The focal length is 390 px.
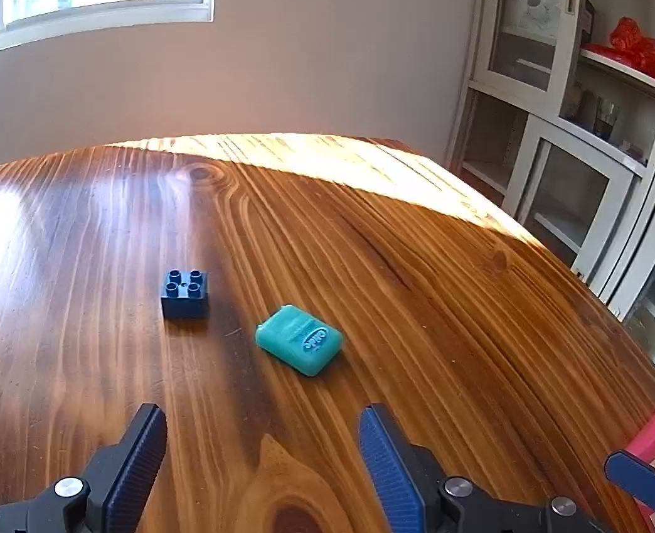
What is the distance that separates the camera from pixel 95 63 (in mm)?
858

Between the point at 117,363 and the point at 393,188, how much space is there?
436 millimetres

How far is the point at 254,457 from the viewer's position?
0.19 metres

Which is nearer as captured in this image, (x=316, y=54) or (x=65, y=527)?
(x=65, y=527)

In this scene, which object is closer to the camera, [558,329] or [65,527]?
[65,527]

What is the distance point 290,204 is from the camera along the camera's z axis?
443mm

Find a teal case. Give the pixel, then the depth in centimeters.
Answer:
(299,339), 24.4 centimeters

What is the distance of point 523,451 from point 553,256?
0.35m

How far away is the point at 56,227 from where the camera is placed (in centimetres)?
33.8

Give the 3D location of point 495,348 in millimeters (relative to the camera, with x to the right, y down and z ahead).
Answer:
(143, 64, 298)

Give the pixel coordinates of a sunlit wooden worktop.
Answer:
(28, 332)

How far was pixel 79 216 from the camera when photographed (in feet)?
1.18

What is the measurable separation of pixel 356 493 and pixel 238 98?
3.803ft

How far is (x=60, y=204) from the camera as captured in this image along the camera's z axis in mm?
379

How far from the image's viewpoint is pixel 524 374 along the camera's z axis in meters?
0.28

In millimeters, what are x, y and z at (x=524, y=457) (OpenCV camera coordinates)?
(139, 121, 214)

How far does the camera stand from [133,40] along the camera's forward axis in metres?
0.87

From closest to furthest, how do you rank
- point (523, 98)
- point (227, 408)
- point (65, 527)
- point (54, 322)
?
1. point (65, 527)
2. point (227, 408)
3. point (54, 322)
4. point (523, 98)

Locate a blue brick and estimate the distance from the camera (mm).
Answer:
(184,296), 256 mm

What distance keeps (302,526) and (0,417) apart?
0.633ft
